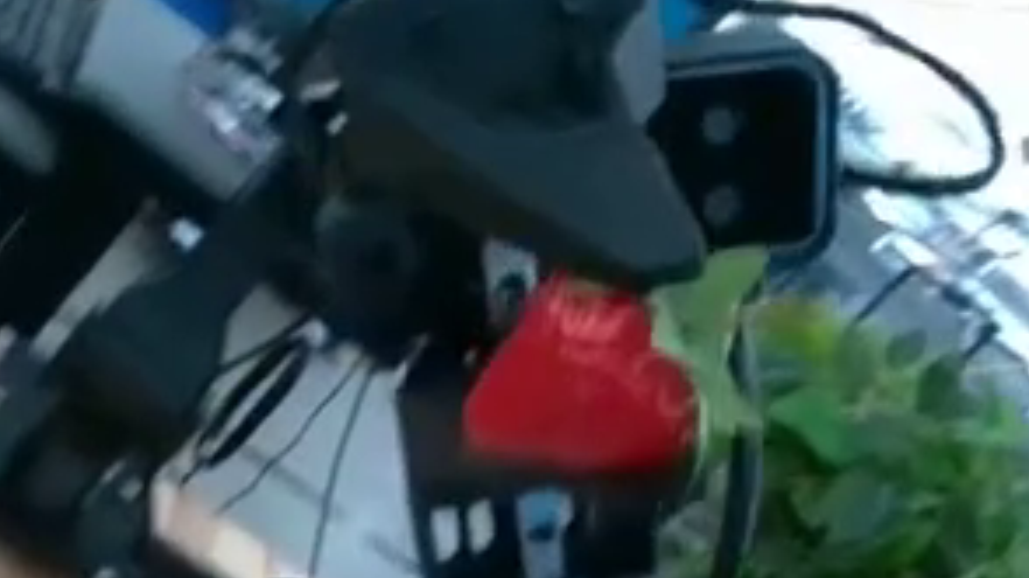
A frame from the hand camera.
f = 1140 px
Please check if the strawberry's width goes beyond 6.4 cm. True or false? Answer: False.
what depth is the strawberry at
Reply in plain English. Answer: I'd say 16.3 cm.
